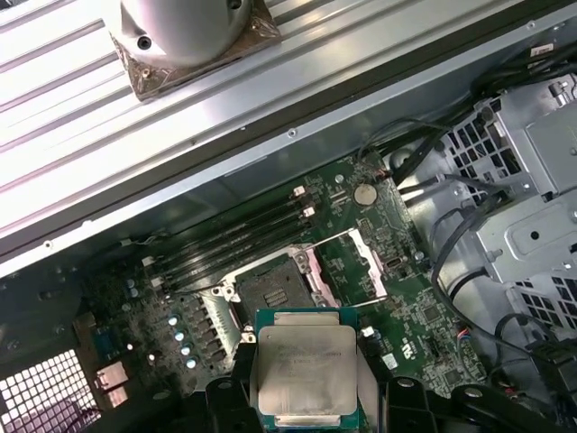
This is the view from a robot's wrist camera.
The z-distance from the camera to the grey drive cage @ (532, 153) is 25.0 centimeters.
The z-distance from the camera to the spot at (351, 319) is 16.4 centimeters.
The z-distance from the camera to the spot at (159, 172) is 18.6 centimeters.
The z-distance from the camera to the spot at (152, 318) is 32.5 centimeters.
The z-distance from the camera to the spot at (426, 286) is 32.3 centimeters.
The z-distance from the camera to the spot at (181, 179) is 18.6 centimeters.
